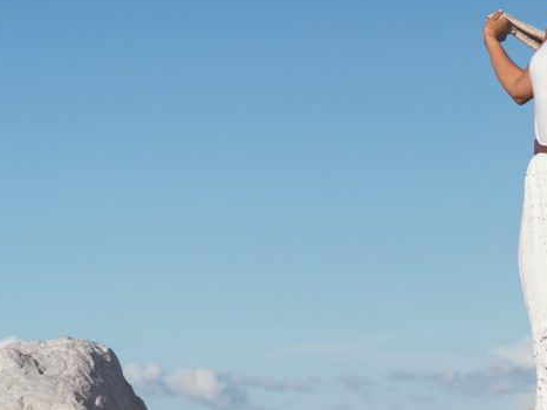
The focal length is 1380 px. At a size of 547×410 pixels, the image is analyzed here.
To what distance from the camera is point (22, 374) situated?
5225mm

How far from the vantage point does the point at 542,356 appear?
17.5 ft

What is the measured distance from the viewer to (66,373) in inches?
208

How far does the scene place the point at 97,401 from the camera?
5272 millimetres

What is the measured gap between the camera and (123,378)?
18.5 feet

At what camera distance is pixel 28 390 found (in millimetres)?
5142

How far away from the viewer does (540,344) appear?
5.33m

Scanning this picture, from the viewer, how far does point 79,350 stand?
5.43 m

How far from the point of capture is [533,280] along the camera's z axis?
536 cm
